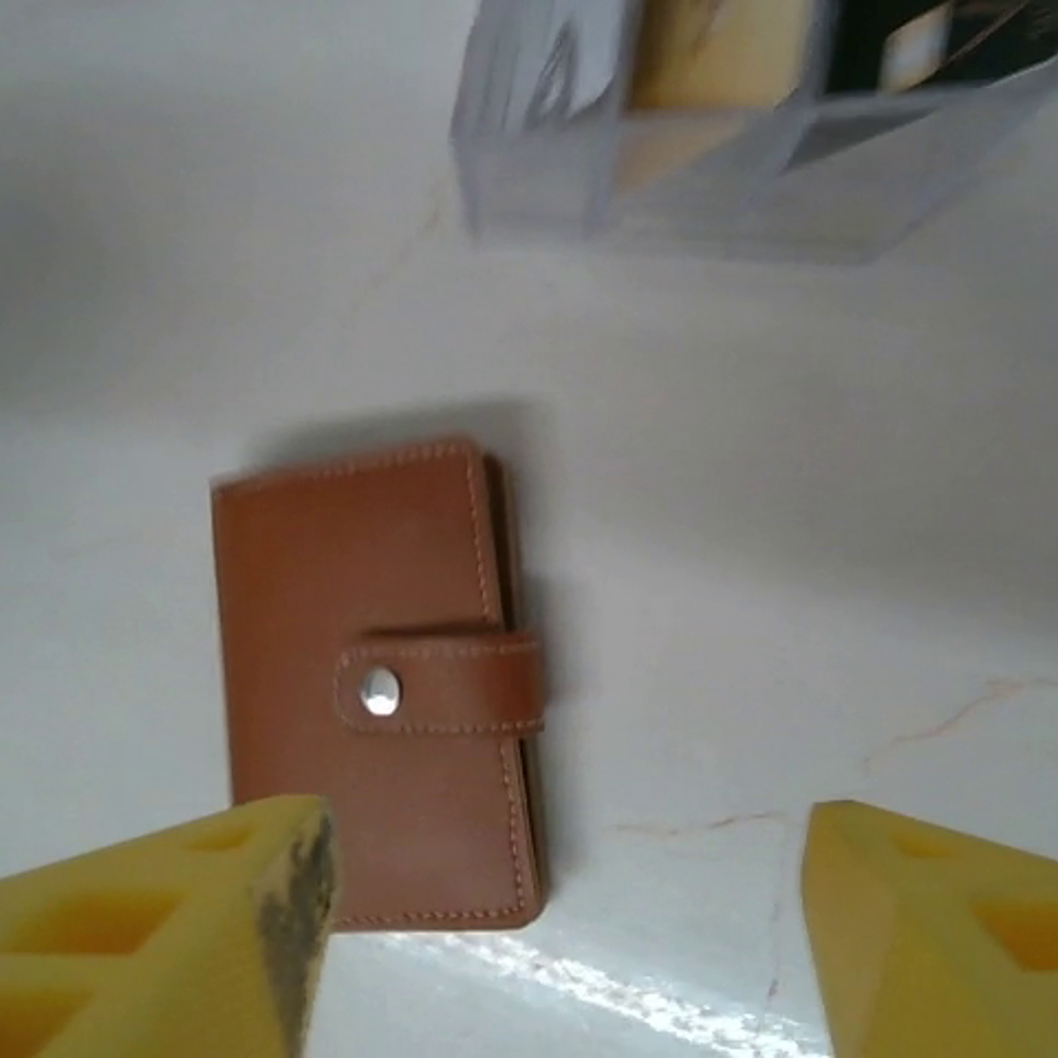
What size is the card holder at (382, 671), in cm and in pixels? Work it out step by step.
Actual size ≈ 10.3 cm
Opposite edges: (367, 454), (401, 929)
Size in pixels = √((401 − 367)² + (929 − 454)²) = 476 px
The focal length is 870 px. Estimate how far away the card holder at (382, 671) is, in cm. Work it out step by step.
Distance from the camera = focal length × actual size / size in pixels = 870 × 10.3 / 476 = 18.8 cm
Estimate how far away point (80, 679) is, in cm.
23.7
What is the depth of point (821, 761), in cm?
17.6
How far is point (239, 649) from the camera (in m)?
0.20
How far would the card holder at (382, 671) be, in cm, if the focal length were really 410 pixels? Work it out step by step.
Distance from the camera = focal length × actual size / size in pixels = 410 × 10.3 / 476 = 8.9 cm
